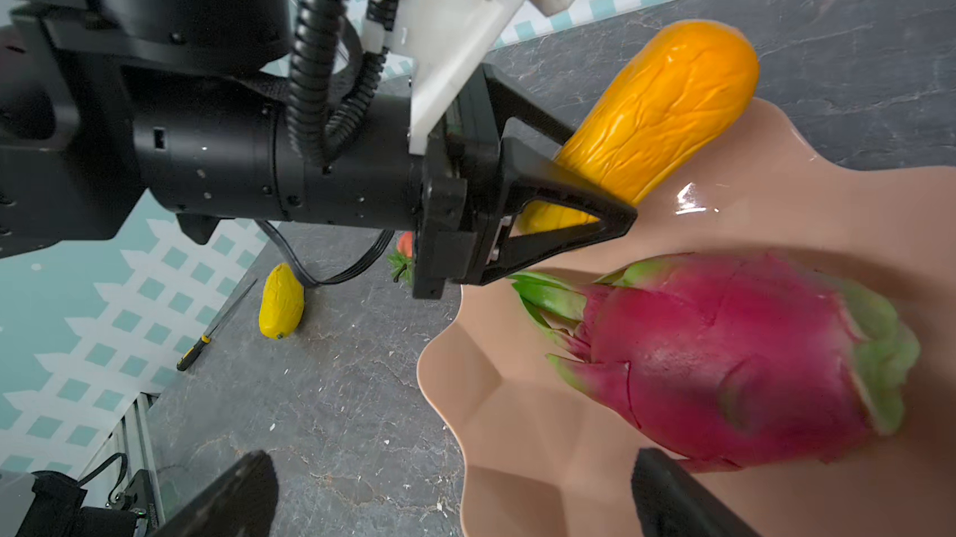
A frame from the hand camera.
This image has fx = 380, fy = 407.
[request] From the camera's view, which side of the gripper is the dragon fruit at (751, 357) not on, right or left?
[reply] left
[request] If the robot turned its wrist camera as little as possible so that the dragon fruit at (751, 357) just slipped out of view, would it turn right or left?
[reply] left
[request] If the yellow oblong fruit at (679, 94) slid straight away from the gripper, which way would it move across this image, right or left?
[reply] right
